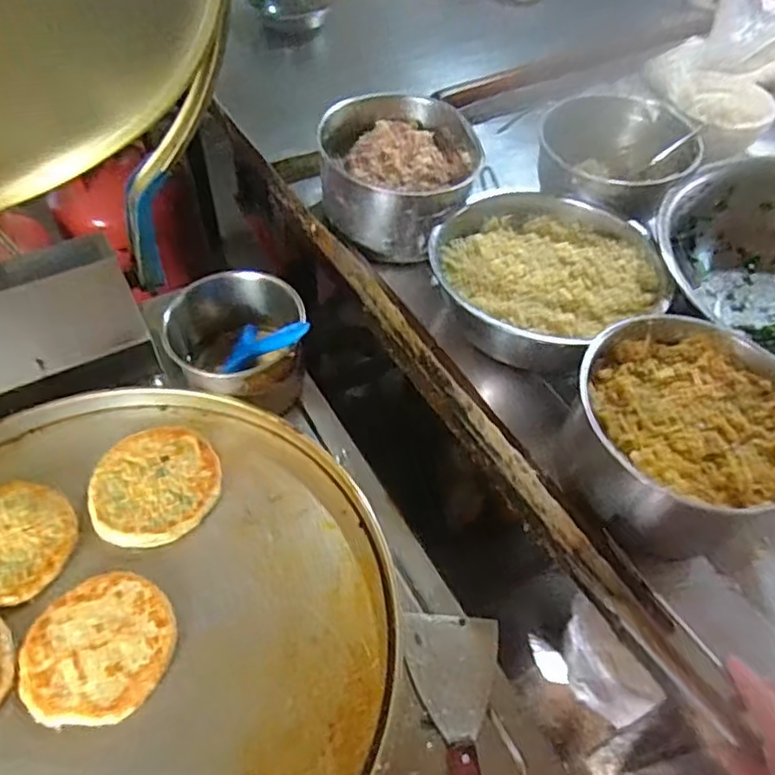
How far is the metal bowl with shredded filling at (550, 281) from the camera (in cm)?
75.9
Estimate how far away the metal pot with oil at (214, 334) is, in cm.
74.8
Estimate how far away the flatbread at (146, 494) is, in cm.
65.4
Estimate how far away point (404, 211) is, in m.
0.780
